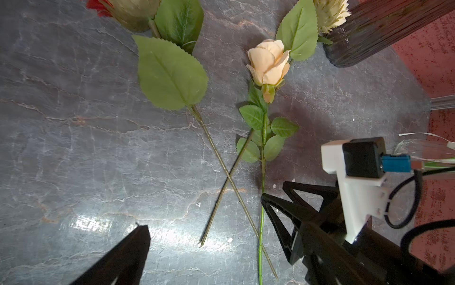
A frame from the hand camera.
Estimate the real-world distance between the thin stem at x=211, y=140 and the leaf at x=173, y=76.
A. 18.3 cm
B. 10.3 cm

B. 10.3 cm

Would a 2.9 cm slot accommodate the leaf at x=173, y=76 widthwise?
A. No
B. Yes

A. No

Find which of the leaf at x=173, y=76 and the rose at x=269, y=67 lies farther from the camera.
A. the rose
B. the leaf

A. the rose

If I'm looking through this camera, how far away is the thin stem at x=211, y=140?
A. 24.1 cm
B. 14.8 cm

A. 24.1 cm

